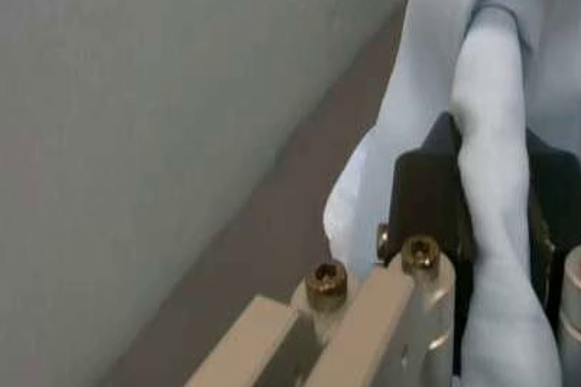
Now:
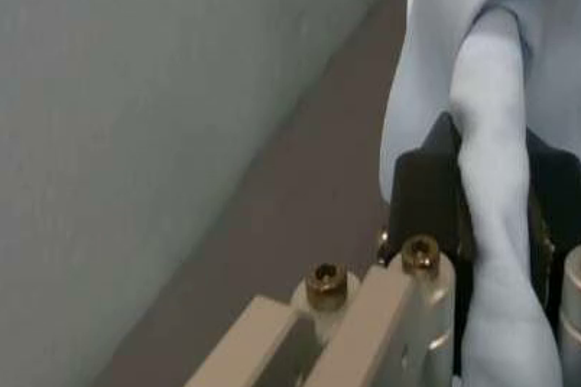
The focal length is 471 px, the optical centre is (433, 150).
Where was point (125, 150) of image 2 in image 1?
[183, 121]
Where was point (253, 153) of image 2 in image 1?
[288, 134]
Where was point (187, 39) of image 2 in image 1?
[237, 27]
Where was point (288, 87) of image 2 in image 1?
[319, 76]
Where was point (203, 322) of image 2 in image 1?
[244, 276]
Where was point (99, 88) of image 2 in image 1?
[166, 65]
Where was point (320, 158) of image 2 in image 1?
[347, 140]
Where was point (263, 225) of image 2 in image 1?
[297, 197]
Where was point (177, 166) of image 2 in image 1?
[224, 139]
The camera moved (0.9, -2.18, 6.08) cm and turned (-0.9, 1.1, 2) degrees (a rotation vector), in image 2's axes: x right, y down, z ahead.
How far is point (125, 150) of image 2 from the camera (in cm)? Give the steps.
Same point in image 1: (183, 121)
Lens distortion: small, but non-square pixels can throw off triangulation
Estimated depth: about 42.9 cm
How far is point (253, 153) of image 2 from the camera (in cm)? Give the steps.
Same point in image 1: (288, 134)
Lens distortion: small
With the camera's turn undone = (288, 134) rotated by (0.9, -1.1, -2) degrees = (277, 132)
Disparity in x = 277 - 253 = 24 px
Pixels from centre = 277 - 433 = -156 px
Depth = (focal length * move right - pixels from centre * move ahead) / disparity = (471 * 0.9 - (-156) * 6.08) / 24 = (423.9 - (-948.48)) / 24 = 1372.38 / 24 = 57.2 cm
